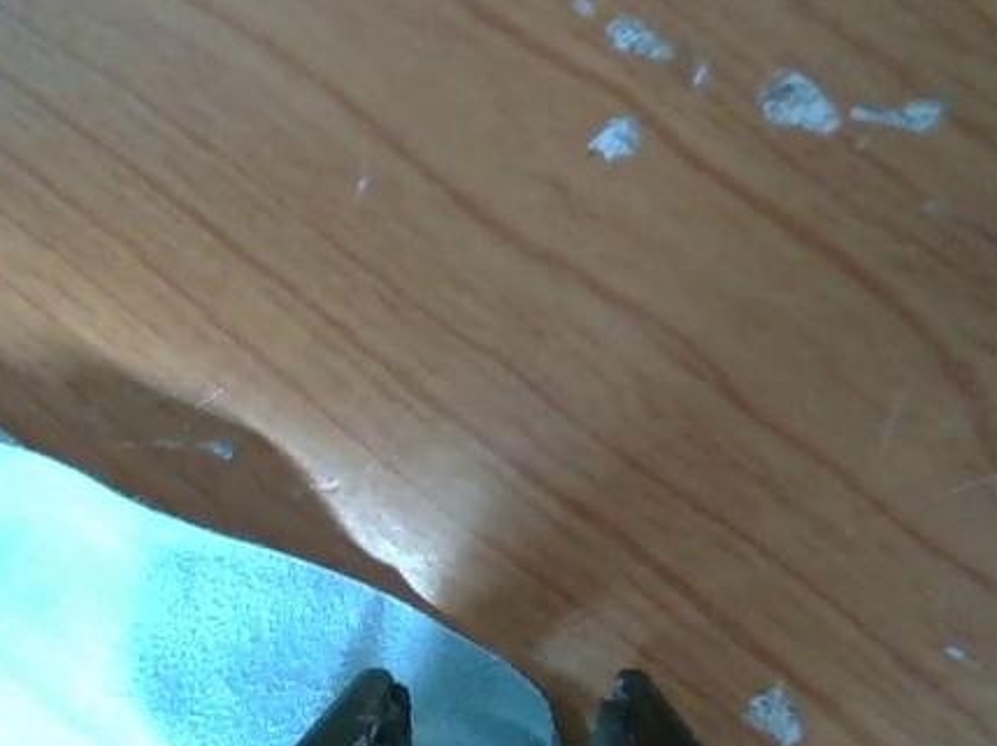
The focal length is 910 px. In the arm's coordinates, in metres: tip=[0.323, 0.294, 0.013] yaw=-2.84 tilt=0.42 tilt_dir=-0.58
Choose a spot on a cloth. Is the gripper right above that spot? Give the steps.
Cloth: at (61, 672)
Where the gripper would land: (511, 696)
Offset right in the picture ~ -0.058 m
Offset up in the picture ~ -0.004 m
Picture right, in the arm's axes = (cos(yaw), sin(yaw)) = (cos(-2.84), sin(-2.84)) = (-0.955, -0.297)
Picture up, in the arm's axes = (-sin(yaw), cos(yaw)) = (0.297, -0.955)
Move = offset right * picture right + offset up * picture up = -0.058 * (-0.955, -0.297) + (-0.004) * (0.297, -0.955) = (0.054, 0.021) m
Goal = tip + move = (0.323, 0.294) + (0.054, 0.021) = (0.377, 0.315) m
Distance to move = sqrt(0.054**2 + 0.021**2) = 0.058 m
Lined up (within 0.02 m)? 0.058 >= 0.02, so no
